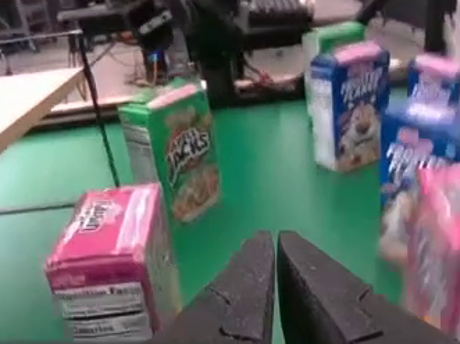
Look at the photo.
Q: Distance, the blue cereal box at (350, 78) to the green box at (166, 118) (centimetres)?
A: I'd say 19.6 centimetres.
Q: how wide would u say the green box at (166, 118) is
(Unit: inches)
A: 3.2 inches, roughly.
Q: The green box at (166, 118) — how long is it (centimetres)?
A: 12.8 centimetres or so.
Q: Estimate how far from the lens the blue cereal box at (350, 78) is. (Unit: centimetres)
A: 45.6 centimetres from the camera.
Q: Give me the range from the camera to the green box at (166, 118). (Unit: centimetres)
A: 38.8 centimetres or so.
